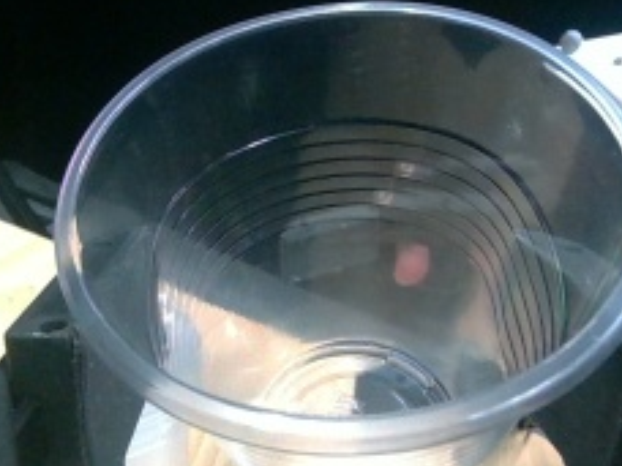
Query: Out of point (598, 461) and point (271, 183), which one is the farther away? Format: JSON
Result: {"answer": "point (271, 183)"}
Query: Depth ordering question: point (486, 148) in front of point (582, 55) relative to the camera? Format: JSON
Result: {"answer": true}
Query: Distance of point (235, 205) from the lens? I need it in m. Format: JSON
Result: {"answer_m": 0.121}
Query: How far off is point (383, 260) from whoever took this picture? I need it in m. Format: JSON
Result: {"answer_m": 0.132}
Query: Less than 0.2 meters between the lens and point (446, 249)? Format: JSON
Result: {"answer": true}
